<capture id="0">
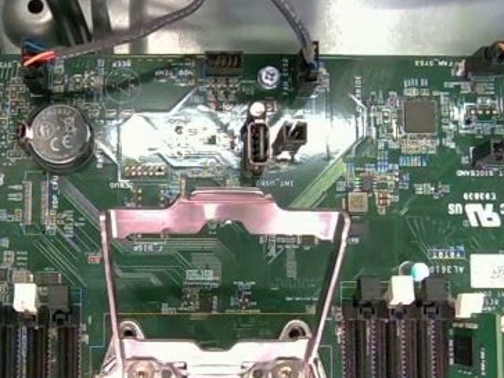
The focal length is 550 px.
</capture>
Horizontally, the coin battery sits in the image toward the left.
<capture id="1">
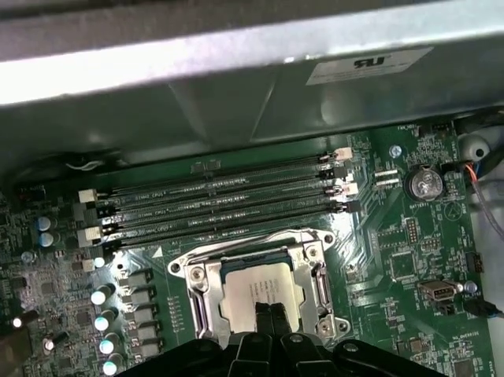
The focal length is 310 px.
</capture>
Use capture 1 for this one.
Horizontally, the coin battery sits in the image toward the right.
